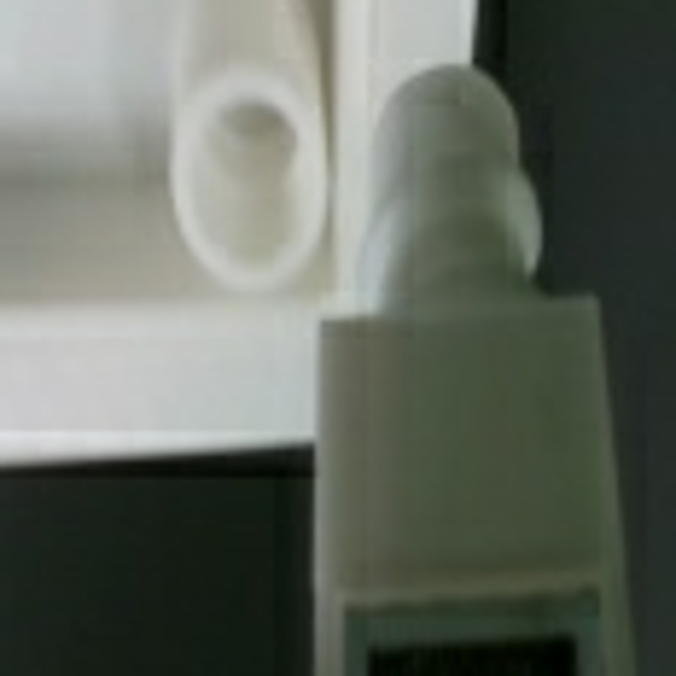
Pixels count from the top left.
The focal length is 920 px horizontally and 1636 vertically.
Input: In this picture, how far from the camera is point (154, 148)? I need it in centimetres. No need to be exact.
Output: 24 cm
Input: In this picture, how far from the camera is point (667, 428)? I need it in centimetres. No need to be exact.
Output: 31 cm
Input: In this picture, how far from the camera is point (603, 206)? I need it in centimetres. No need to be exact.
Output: 27 cm
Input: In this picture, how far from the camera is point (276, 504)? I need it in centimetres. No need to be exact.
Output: 31 cm
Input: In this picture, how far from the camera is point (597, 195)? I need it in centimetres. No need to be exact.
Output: 26 cm
